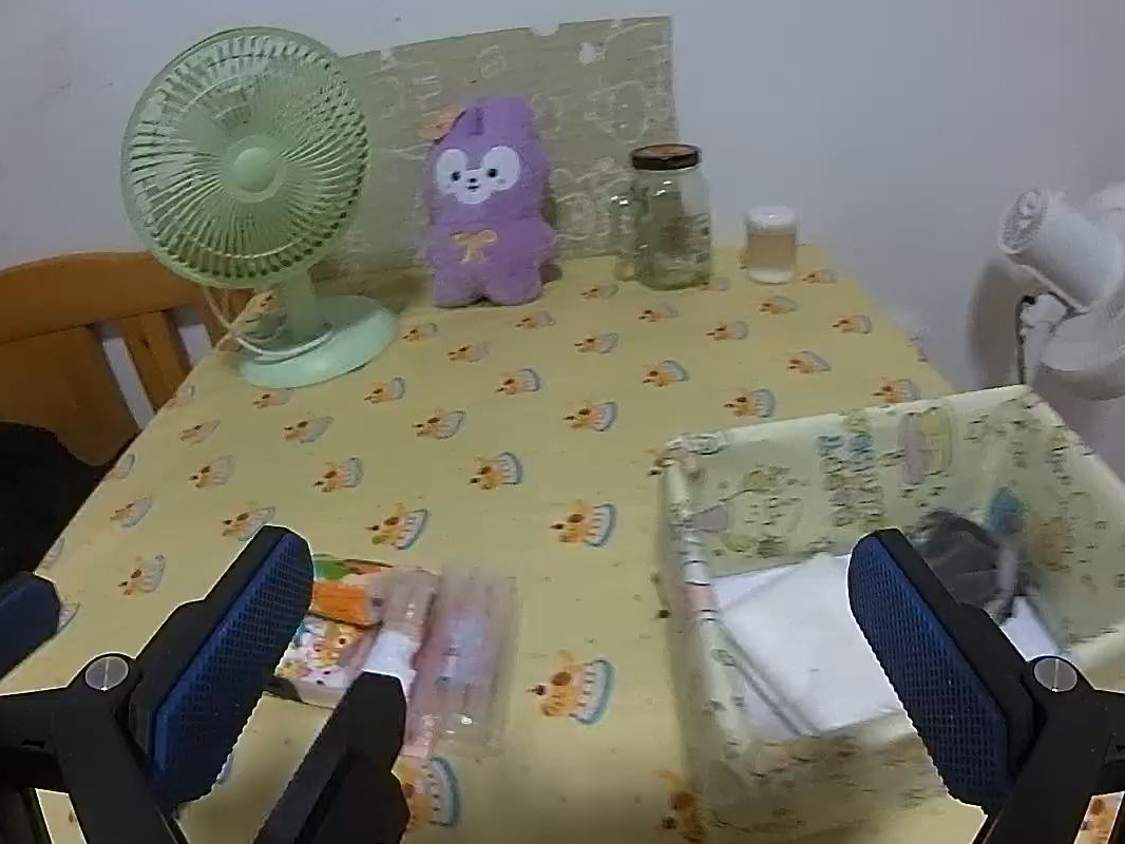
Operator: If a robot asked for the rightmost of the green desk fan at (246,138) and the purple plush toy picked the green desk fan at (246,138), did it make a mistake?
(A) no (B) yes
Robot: (B) yes
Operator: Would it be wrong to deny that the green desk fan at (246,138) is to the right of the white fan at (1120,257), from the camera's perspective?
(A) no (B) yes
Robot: (A) no
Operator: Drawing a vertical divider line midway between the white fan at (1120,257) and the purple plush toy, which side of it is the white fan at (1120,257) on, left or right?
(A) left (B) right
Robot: (B) right
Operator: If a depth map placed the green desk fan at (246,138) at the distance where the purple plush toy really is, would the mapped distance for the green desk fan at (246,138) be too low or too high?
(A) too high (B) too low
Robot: (A) too high
